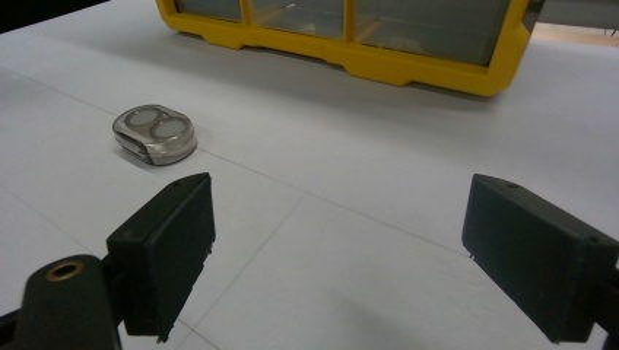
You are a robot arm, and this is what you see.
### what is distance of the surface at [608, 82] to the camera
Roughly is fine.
260 mm.

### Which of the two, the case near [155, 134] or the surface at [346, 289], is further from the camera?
The case near [155, 134].

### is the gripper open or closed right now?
it's open, with a wide gap between the two jaws.

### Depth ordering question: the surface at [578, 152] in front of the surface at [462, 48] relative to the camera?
Yes.

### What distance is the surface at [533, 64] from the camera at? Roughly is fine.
290 mm.

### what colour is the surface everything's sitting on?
white or light grey

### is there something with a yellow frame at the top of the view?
yes, there is

